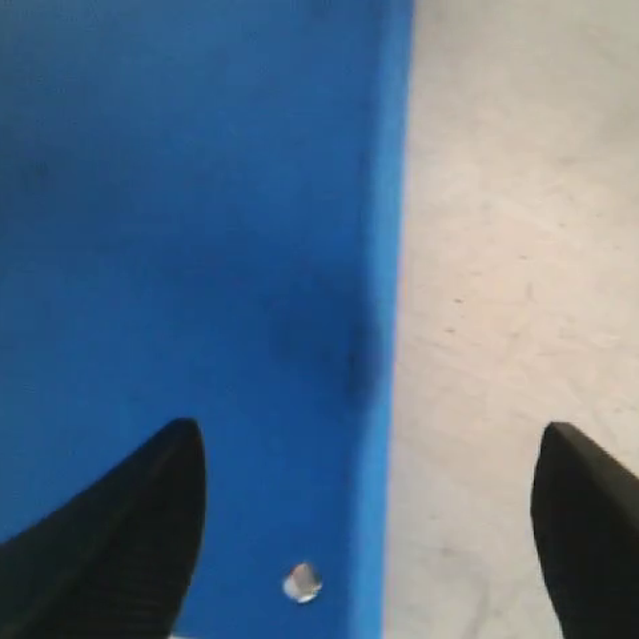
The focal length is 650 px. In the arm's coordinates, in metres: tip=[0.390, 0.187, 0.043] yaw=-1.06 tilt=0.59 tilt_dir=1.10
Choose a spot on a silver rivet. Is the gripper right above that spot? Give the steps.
Silver rivet: pixel (301, 582)
Where the gripper would land: (427, 446)
Error right in the image: about -0.029 m
Error up in the image: about -0.033 m
Image right, in the arm's axes = (cos(yaw), sin(yaw)) = (cos(-1.06), sin(-1.06)) = (0.489, -0.872)
Image up, in the arm's axes = (-sin(yaw), cos(yaw)) = (0.872, 0.489)
Move = error right * image right + error up * image up = -0.029 * (0.489, -0.872) + (-0.033) * (0.872, 0.489) = (-0.043, 0.009) m
Goal = tip + move = (0.390, 0.187) + (-0.043, 0.009) = (0.347, 0.196) m
Distance to move = sqrt((-0.043)^2 + 0.009^2) = 0.044 m
Lined up (within 0.02 m)? 0.044 >= 0.02, so no
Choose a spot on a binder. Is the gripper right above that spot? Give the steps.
Binder: pixel (163, 200)
Where the gripper would land: (427, 446)
Error right in the image: about -0.080 m
Error up in the image: about 0.066 m
Image right, in the arm's axes = (cos(yaw), sin(yaw)) = (cos(-1.06), sin(-1.06)) = (0.489, -0.872)
Image up, in the arm's axes = (-sin(yaw), cos(yaw)) = (0.872, 0.489)
Move = error right * image right + error up * image up = -0.080 * (0.489, -0.872) + 0.066 * (0.872, 0.489) = (0.018, 0.102) m
Goal = tip + move = (0.390, 0.187) + (0.018, 0.102) = (0.408, 0.289) m
Distance to move = sqrt(0.018^2 + 0.102^2) = 0.104 m
Lined up (within 0.02 m)? 0.104 >= 0.02, so no
